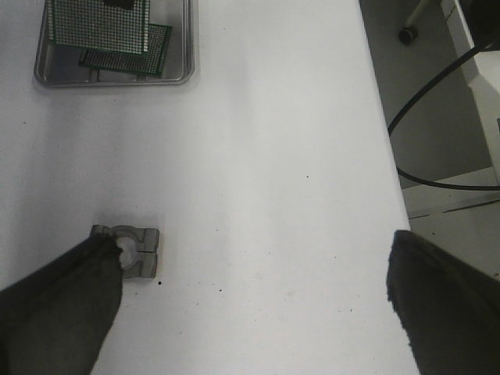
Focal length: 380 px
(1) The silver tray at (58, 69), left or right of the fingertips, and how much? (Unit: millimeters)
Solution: 183 millimeters left to line up with the silver tray at (58, 69).
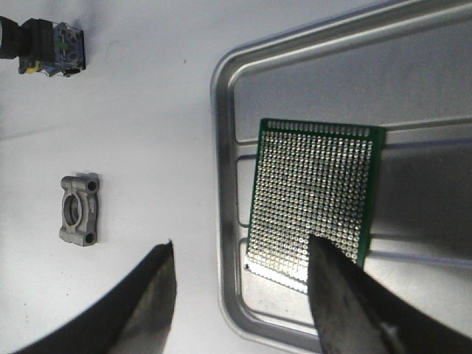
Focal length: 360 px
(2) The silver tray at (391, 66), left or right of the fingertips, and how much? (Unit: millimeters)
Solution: 63 millimeters right to line up with the silver tray at (391, 66).
